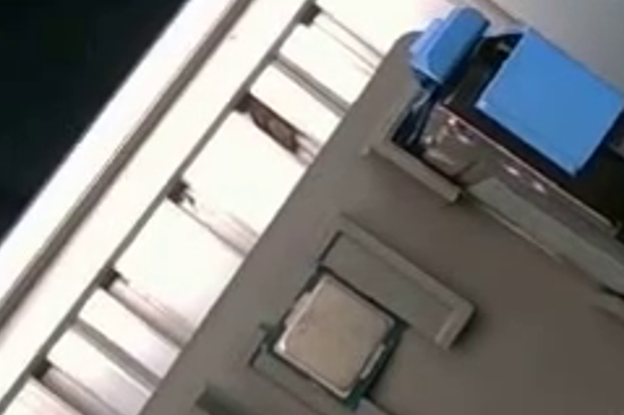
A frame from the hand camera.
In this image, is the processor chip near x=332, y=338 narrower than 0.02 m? no
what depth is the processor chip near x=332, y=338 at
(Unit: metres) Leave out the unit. 0.353
